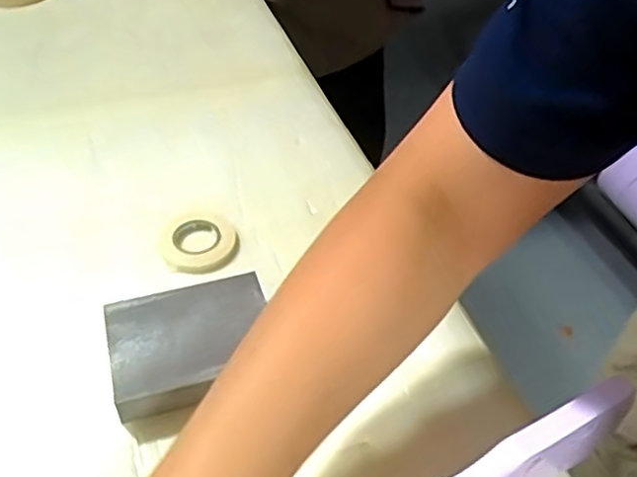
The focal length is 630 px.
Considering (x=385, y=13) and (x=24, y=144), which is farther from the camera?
(x=385, y=13)

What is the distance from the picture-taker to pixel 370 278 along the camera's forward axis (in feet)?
0.940

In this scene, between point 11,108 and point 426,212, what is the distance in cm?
41.2

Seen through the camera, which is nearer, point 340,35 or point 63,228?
point 63,228

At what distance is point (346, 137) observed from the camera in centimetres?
54.2

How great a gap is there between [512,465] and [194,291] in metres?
0.207

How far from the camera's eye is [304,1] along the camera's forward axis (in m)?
1.063

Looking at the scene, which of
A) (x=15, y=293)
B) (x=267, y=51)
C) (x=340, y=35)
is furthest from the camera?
(x=340, y=35)

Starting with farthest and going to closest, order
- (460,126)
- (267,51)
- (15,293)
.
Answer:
(267,51)
(15,293)
(460,126)

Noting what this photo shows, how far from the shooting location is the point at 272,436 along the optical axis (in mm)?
263

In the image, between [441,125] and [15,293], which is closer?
[441,125]

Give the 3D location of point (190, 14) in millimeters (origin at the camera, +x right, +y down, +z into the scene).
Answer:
(-141, -247, 684)

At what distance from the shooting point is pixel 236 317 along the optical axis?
38.1 centimetres

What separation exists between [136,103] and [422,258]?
387 millimetres

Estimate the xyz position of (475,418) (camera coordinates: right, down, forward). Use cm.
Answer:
(9.3, 10.6, 37.7)

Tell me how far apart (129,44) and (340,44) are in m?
0.634

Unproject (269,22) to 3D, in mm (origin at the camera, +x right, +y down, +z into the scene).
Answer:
(-55, -240, 695)

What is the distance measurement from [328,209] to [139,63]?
0.269m

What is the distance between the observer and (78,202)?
0.523 meters

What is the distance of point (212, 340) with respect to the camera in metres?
0.368

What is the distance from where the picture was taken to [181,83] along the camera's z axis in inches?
23.75

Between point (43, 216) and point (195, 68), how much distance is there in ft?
0.693

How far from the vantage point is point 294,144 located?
535 mm
